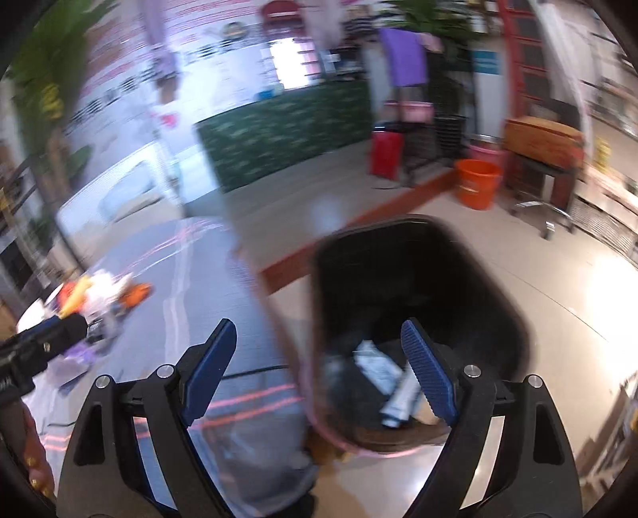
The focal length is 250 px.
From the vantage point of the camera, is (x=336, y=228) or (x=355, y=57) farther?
(x=355, y=57)

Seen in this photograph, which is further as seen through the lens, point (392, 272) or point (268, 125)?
point (268, 125)

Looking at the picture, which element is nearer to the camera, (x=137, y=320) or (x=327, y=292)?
(x=137, y=320)

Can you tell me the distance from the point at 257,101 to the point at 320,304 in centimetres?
221.8

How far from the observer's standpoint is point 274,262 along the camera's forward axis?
3.632ft

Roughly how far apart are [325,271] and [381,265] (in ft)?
0.300

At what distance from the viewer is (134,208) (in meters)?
1.217

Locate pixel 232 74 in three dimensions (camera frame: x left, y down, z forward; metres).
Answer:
(0.908, -1.887, 1.871)

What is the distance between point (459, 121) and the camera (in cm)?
142.5

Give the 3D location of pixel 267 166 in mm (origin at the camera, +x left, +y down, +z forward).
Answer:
(500, -861, 2145)

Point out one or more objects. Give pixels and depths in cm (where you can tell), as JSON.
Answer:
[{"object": "bin", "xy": [399, 279], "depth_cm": 39.0}, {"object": "wooden block", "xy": [542, 136]}, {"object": "orange bucket", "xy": [477, 183], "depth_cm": 118.2}, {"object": "red container", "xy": [385, 155], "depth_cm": 146.6}]

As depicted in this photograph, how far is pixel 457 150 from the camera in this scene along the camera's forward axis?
60.49 inches

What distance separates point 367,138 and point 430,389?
2844mm

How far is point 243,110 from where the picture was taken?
181.0 cm

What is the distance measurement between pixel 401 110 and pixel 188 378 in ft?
4.566

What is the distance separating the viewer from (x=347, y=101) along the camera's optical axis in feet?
7.189

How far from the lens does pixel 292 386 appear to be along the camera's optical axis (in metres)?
0.195

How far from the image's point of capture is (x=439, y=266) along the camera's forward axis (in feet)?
1.066
